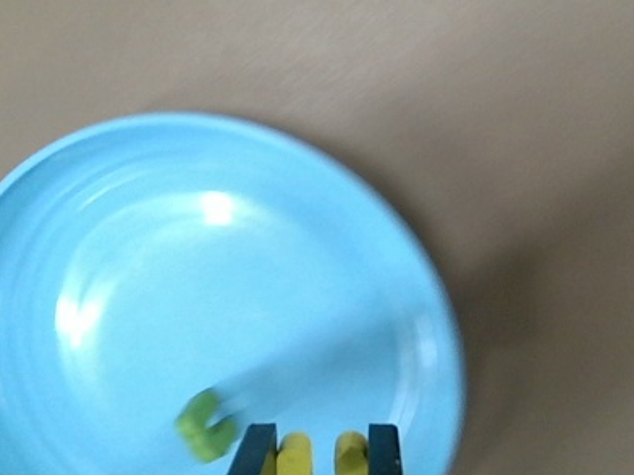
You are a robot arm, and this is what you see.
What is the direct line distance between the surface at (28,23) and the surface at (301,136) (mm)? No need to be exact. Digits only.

112

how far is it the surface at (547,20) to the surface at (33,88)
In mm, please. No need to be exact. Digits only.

193

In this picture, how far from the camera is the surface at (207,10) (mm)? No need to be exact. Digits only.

229

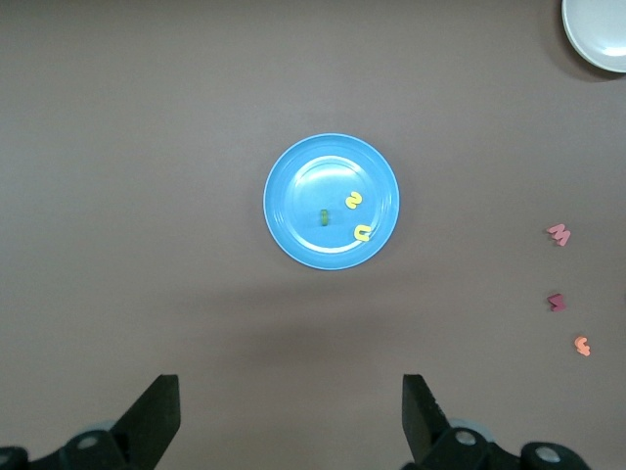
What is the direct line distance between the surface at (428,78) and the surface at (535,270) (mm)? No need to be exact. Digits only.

343

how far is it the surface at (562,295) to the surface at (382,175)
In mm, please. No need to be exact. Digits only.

353

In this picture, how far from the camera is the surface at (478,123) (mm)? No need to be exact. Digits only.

571

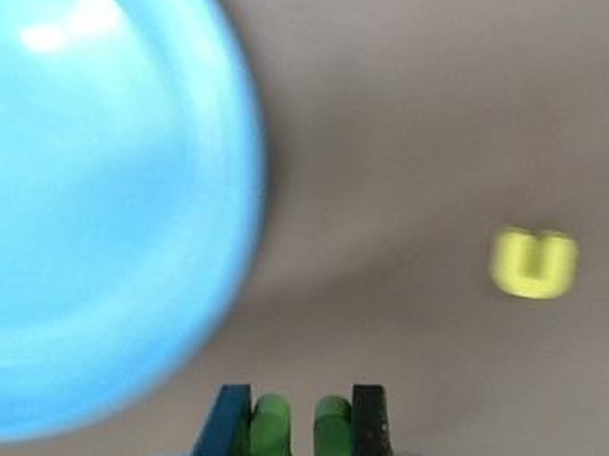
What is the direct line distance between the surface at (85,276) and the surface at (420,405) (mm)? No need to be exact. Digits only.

134

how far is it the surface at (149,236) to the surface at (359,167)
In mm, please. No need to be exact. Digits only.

77

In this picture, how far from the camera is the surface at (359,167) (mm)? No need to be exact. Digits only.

246

